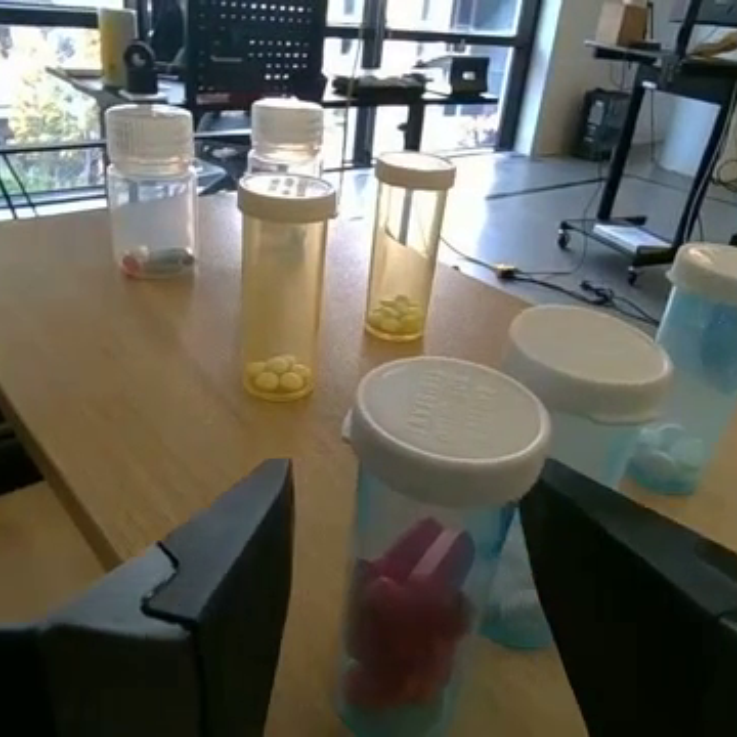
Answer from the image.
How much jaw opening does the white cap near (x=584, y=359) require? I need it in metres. The real-world width of the white cap near (x=584, y=359) is close to 0.024 m.
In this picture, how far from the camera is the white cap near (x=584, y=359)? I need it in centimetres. The white cap near (x=584, y=359) appears at a camera distance of 10.2 cm.
